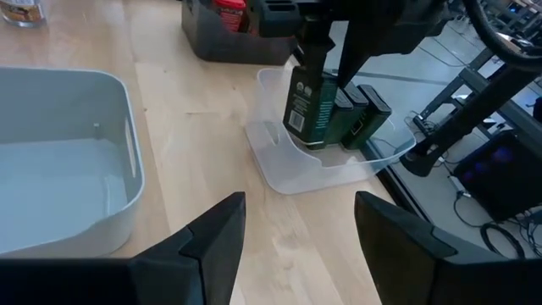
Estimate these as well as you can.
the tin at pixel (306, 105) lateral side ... right
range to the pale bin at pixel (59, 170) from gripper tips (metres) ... 0.25
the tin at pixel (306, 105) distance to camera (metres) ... 0.32
